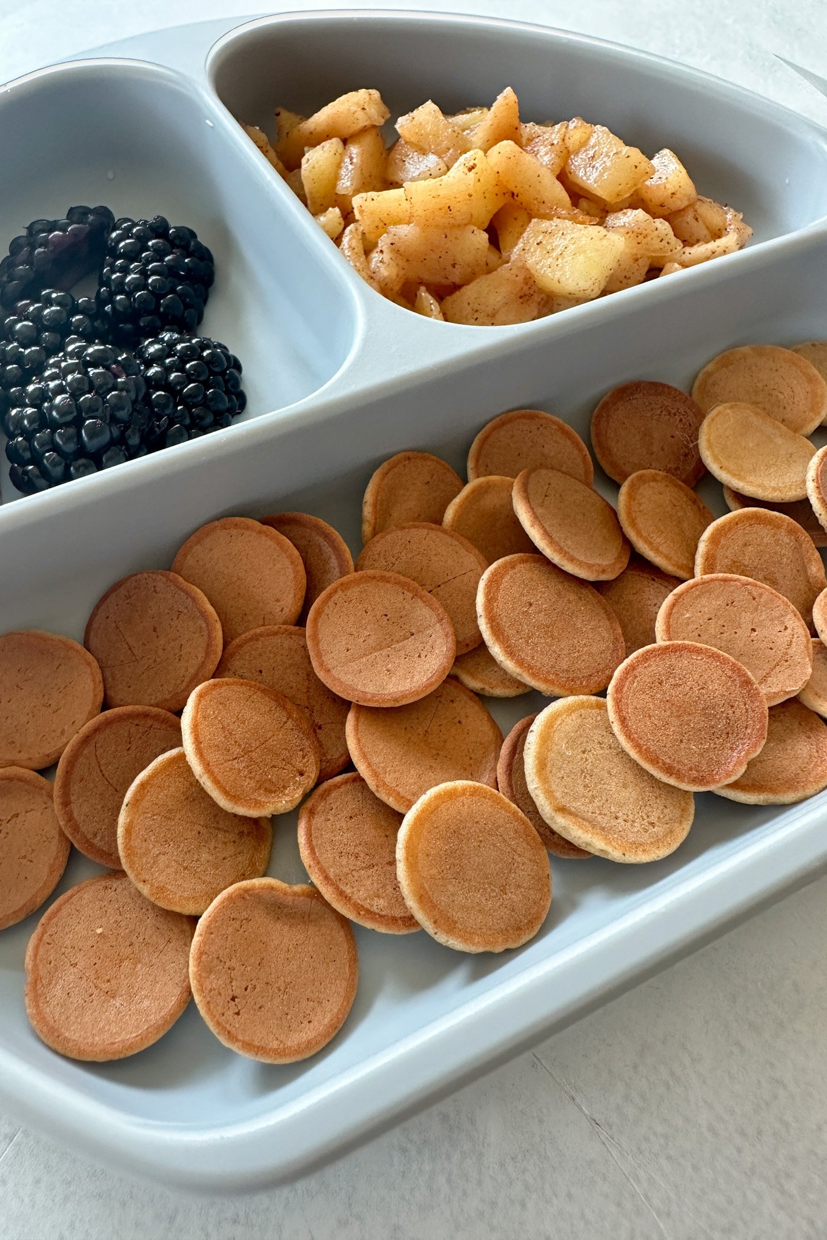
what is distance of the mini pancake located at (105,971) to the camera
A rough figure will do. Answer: Looks like 21 cm.
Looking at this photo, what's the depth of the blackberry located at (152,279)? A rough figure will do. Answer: It's roughly 29 cm from the lens.
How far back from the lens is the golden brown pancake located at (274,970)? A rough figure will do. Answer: 21 cm.
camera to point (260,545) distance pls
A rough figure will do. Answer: 25 cm, roughly.
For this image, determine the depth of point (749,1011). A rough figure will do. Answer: About 23 cm.
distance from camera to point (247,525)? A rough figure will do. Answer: 25 cm.
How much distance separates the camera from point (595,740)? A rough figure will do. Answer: Depth: 23 cm.
